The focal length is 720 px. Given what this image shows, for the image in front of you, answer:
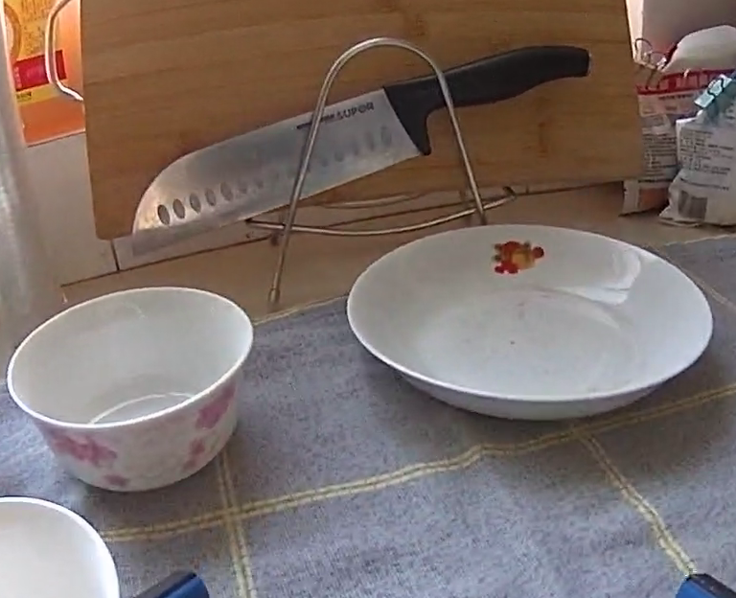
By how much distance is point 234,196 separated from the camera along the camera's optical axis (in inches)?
16.26

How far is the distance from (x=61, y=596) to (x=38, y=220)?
276 millimetres

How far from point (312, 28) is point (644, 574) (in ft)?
1.144

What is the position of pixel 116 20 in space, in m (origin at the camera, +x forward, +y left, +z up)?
(0.394, 0.155, 0.173)

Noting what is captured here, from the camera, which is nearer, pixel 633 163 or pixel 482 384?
pixel 482 384

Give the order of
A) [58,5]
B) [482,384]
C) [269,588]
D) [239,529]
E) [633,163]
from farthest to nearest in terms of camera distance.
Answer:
[633,163], [58,5], [482,384], [239,529], [269,588]

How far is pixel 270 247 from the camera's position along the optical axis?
50.3 centimetres

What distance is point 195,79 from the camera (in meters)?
0.406

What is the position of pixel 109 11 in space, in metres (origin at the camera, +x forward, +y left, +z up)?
(0.393, 0.160, 0.179)

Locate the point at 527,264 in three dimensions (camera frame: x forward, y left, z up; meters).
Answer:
(0.418, -0.094, 0.021)

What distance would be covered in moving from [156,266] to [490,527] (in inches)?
13.23

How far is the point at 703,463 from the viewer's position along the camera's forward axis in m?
0.273

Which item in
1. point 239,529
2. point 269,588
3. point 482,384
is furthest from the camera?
point 482,384

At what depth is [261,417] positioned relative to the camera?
1.076 ft

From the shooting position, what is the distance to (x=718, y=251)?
0.460 metres

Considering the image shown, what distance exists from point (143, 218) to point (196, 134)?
2.27 inches

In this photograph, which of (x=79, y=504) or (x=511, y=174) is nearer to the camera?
(x=79, y=504)

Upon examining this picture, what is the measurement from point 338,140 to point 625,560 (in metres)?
0.284

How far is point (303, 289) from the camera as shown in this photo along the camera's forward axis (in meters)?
0.437

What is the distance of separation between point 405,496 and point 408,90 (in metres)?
0.243

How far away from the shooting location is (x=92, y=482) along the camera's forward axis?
0.271 m

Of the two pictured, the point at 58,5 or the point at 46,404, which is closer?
the point at 46,404

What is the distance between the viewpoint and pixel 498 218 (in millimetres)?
523
